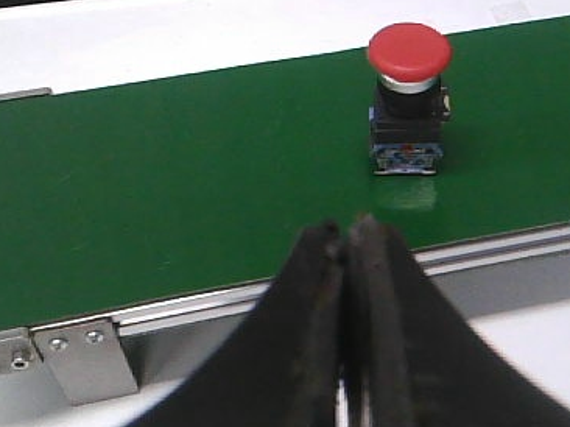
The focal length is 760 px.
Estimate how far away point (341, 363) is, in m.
0.098
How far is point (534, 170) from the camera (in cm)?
38.5
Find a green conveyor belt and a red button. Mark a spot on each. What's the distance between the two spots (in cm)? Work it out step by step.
Green conveyor belt: pixel (44, 209), depth ~ 37.4 cm
Red button: pixel (411, 53), depth ~ 33.5 cm
Difference in the image plane ~ 19.1 cm
Depth difference = 37.4 - 33.5 = 3.9 cm
Straight-line distance = sqrt(difference in the image plane**2 + depth difference**2) = sqrt(19.1**2 + 3.9**2) = 19.5 cm
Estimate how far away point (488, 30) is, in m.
0.465
